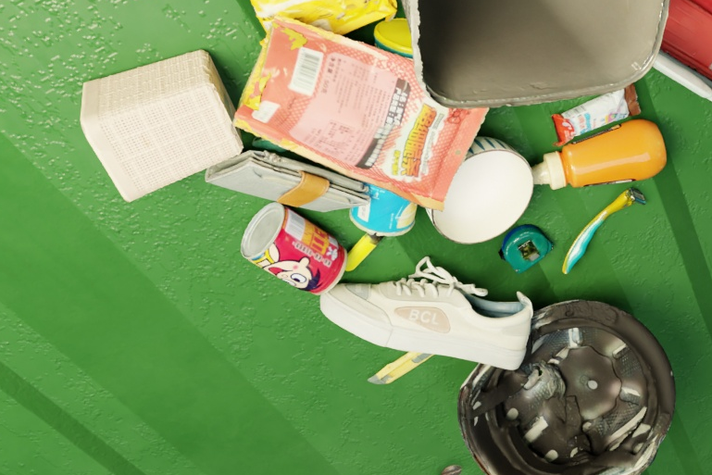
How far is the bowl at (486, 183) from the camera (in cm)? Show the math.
Edge pixels: (515, 149), (452, 240)
Actual size across the view ≈ 11.7 cm
Size in pixels = √((515 - 452)² + (240 - 149)²) = 111 px
Focal length ≈ 850 px
Depth = focal length · actual size / size in pixels = 850 · 11.7 / 111 = 89.6 cm
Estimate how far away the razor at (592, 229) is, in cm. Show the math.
Edge pixels: (561, 268), (643, 193)
Actual size across the view ≈ 13.2 cm
Size in pixels = √((643 - 561)² + (268 - 193)²) = 111 px
Depth = focal length · actual size / size in pixels = 850 · 13.2 / 111 = 101.1 cm
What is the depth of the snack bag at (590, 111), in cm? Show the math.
Edge pixels: (555, 130), (637, 97)
Actual size across the view ≈ 9.5 cm
Size in pixels = √((637 - 555)² + (130 - 97)²) = 88 px
Depth = focal length · actual size / size in pixels = 850 · 9.5 / 88 = 91.8 cm
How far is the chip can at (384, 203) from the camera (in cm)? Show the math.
Edge pixels: (405, 20), (376, 237)
Actual size across the view ≈ 21.6 cm
Size in pixels = √((405 - 376)² + (237 - 20)²) = 219 px
Depth = focal length · actual size / size in pixels = 850 · 21.6 / 219 = 83.8 cm
